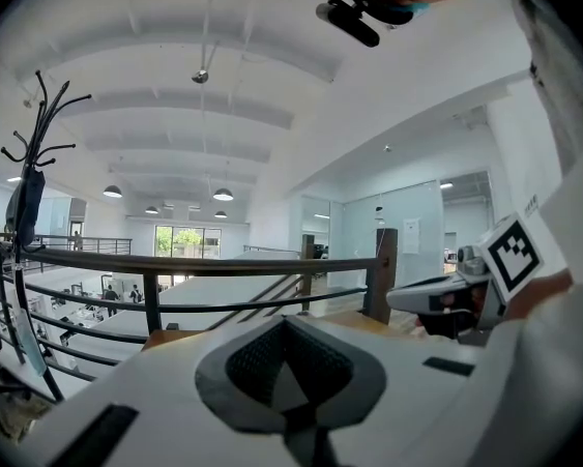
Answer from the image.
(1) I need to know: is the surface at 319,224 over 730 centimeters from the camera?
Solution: no
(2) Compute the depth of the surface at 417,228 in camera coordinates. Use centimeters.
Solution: 260.4 centimeters
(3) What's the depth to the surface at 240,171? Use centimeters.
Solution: 519.6 centimeters
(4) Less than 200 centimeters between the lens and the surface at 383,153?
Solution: no
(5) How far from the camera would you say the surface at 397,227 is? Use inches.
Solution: 118.8 inches
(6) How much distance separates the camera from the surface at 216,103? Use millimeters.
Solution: 2506 millimeters
